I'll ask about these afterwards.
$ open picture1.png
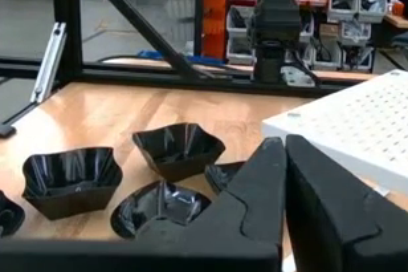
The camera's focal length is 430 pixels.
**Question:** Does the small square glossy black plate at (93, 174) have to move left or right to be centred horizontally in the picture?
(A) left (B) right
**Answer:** B

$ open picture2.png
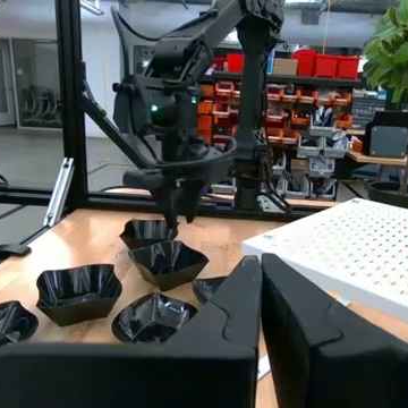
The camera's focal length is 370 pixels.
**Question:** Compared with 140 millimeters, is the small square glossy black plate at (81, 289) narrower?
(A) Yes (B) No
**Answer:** A

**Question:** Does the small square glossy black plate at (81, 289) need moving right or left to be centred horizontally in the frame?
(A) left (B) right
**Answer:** B

